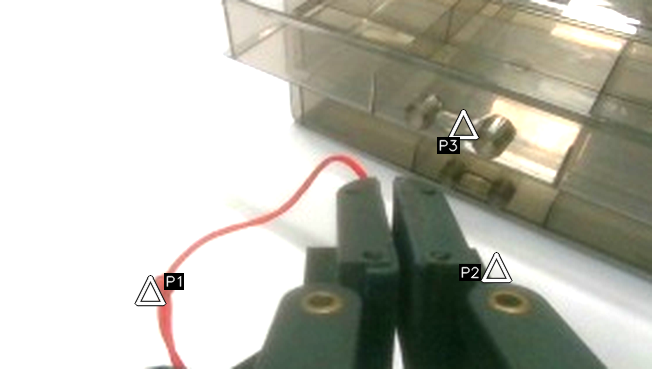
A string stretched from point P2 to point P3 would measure 9.5 cm.
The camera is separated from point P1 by 23.2 cm.
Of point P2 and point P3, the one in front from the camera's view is point P3.
